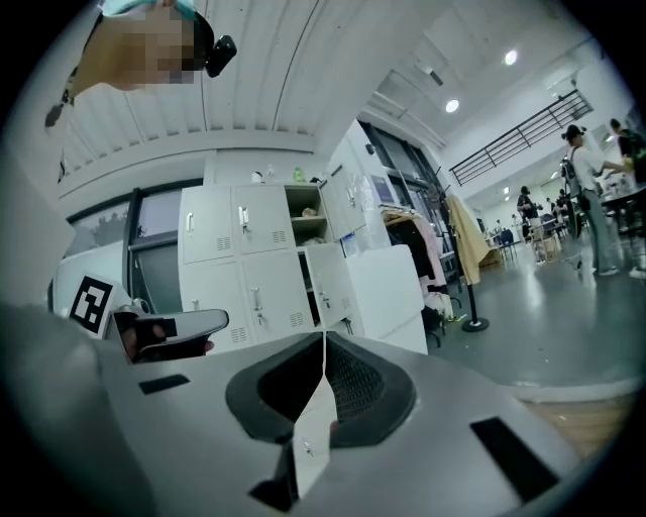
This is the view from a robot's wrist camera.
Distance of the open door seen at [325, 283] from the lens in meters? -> 0.77
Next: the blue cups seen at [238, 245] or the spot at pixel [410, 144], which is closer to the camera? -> Not in this picture
